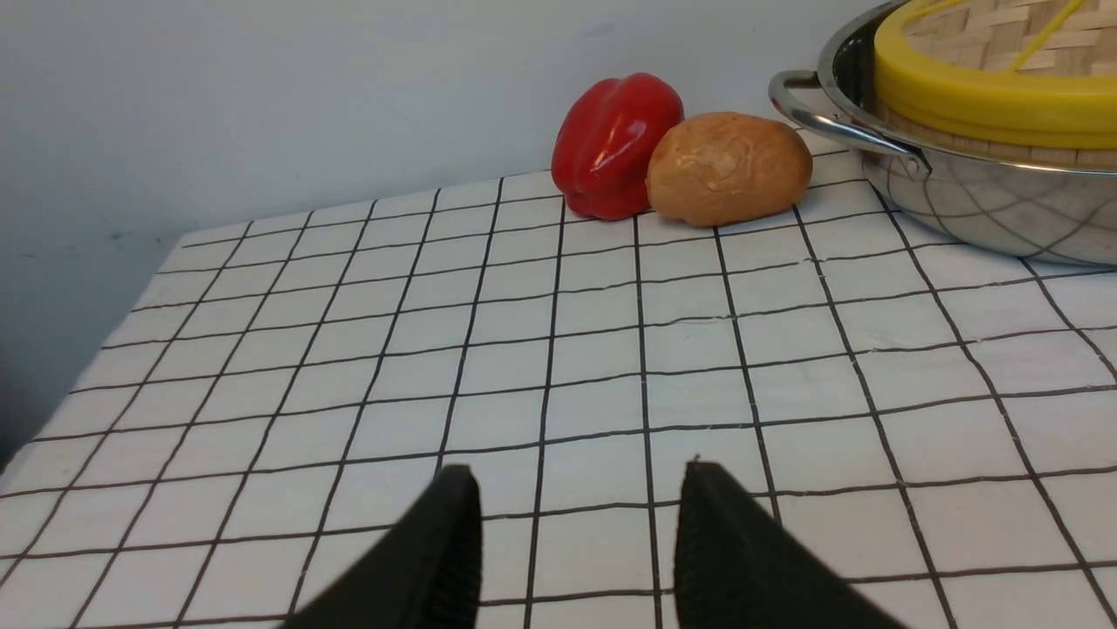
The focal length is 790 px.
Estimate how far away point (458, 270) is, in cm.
47.9
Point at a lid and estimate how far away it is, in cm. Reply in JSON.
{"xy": [995, 66], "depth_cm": 36.4}
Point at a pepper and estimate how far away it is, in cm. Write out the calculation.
Pixel: (622, 116)
Edge pixels: (586, 215), (640, 73)
Apparent span = sqrt((640 - 586)^2 + (215 - 73)^2) = 152 px
True span: about 8.9 cm
Depth = focal length * true span / apparent span = 790 * 8.9 / 152 = 46.3 cm
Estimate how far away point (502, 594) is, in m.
0.286
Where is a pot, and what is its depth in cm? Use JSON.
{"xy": [1030, 210], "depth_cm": 34.7}
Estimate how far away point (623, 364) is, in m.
0.379
